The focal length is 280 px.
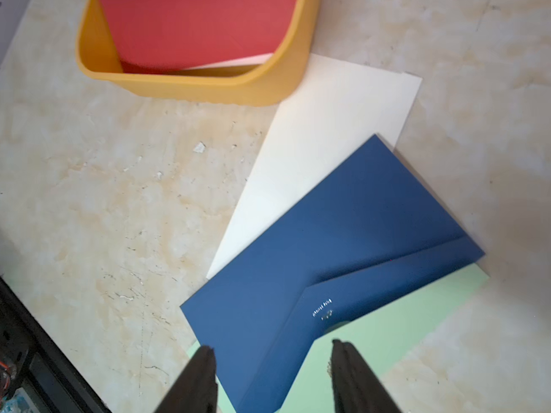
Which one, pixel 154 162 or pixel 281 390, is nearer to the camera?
pixel 281 390

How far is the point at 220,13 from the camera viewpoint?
24.7 centimetres

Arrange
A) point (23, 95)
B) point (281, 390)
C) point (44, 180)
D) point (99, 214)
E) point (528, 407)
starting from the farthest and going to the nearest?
point (23, 95) → point (44, 180) → point (99, 214) → point (281, 390) → point (528, 407)

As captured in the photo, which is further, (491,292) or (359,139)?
(359,139)

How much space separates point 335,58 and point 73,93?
0.353 m

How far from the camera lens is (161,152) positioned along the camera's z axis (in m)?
0.311

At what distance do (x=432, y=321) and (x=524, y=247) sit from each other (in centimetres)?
7.5

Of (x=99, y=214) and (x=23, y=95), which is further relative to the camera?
(x=23, y=95)

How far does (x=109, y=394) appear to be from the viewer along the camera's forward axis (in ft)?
0.960

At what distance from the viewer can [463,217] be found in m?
0.205

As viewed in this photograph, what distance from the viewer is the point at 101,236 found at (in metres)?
0.326

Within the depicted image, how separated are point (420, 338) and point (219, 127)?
0.243m

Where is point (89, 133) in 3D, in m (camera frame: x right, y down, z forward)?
(-0.237, -0.087, 0.358)

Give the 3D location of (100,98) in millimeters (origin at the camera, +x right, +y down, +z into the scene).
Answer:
(-225, -130, 360)

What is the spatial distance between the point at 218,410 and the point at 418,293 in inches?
7.49

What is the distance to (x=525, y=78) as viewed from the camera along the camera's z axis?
0.202 meters

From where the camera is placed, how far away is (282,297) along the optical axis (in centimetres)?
23.8

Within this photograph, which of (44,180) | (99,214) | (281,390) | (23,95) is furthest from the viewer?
(23,95)

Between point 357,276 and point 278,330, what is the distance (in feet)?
0.258

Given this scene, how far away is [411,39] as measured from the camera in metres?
0.233

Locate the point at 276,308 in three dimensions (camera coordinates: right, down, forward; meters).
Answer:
(0.001, 0.078, 0.239)

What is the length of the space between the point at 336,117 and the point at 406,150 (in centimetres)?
6.4

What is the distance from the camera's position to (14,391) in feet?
1.089
